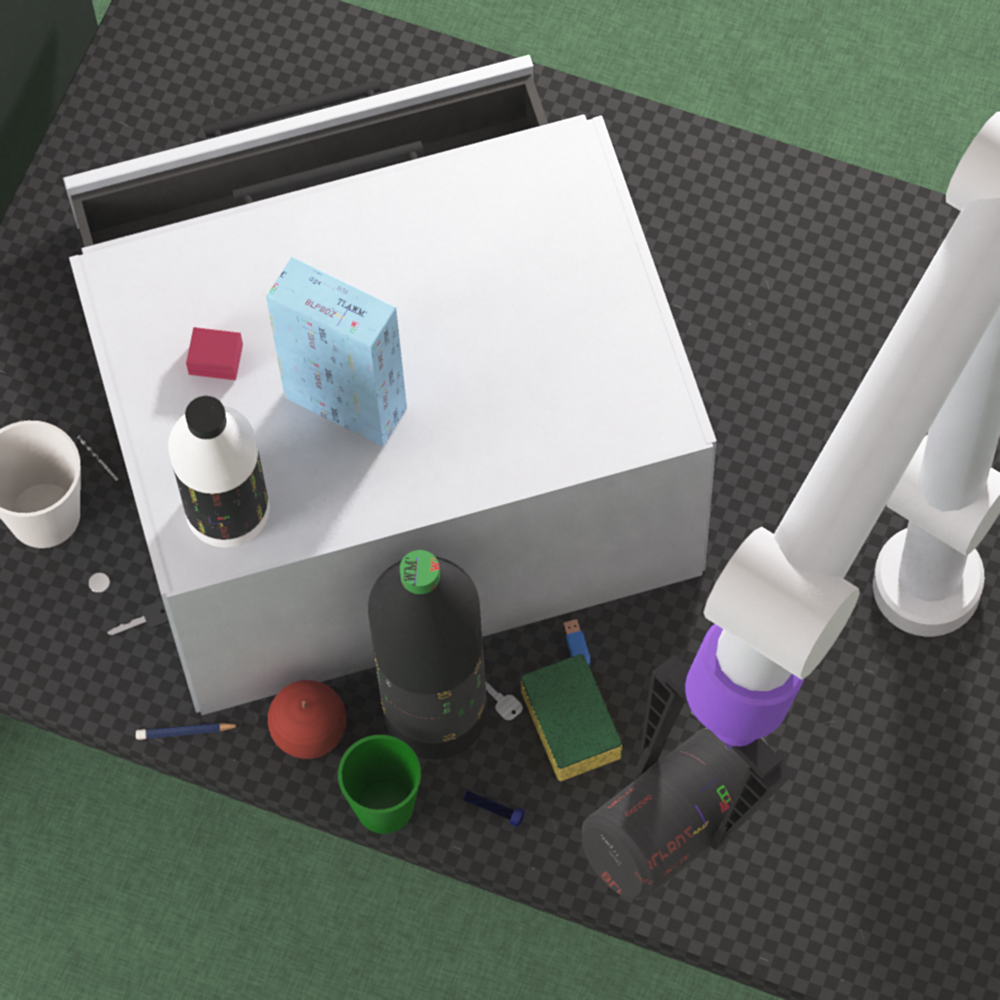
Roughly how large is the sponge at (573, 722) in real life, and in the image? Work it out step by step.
Real span ~ 9.4 cm
Opposite edges: (549, 665), (593, 768)
Span in the image = sqrt((593 - 549)**2 + (768 - 665)**2) = 112 px
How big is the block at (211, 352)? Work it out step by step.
Real span ~ 4.2 cm
Opposite edges: (188, 350), (240, 356)
Span in the image = sqrt((240 - 188)**2 + (356 - 350)**2) = 52 px
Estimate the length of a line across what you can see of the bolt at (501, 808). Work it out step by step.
Real span ~ 5.3 cm
Opposite edges: (466, 791), (522, 819)
Span in the image = sqrt((522 - 466)**2 + (819 - 791)**2) = 63 px
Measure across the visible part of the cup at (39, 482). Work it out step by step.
Real span ~ 11.3 cm
Opposite edges: (39, 547), (40, 422)
Span in the image = sqrt((40 - 39)**2 + (547 - 422)**2) = 125 px
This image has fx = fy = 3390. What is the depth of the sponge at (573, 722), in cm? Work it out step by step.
Distance from the camera = focal length * real span / span in the image = 3390 * 9.4 / 112 = 284.5 cm
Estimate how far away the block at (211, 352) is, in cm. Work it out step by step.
Distance from the camera = focal length * real span / span in the image = 3390 * 4.2 / 52 = 273.8 cm
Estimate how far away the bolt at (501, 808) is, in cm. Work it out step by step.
Distance from the camera = focal length * real span / span in the image = 3390 * 5.3 / 63 = 285.2 cm
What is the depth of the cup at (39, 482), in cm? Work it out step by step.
Distance from the camera = focal length * real span / span in the image = 3390 * 11.3 / 125 = 306.5 cm
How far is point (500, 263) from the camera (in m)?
2.743
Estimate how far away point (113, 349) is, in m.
2.719
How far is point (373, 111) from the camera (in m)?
3.019
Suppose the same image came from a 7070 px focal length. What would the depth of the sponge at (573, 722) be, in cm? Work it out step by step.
Distance from the camera = focal length * real span / span in the image = 7070 * 9.4 / 112 = 593.4 cm
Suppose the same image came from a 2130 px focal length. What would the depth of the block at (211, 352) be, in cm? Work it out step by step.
Distance from the camera = focal length * real span / span in the image = 2130 * 4.2 / 52 = 172.0 cm
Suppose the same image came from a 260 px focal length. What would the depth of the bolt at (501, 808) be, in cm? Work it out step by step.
Distance from the camera = focal length * real span / span in the image = 260 * 5.3 / 63 = 21.9 cm
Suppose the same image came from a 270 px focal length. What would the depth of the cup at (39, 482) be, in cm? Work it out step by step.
Distance from the camera = focal length * real span / span in the image = 270 * 11.3 / 125 = 24.4 cm
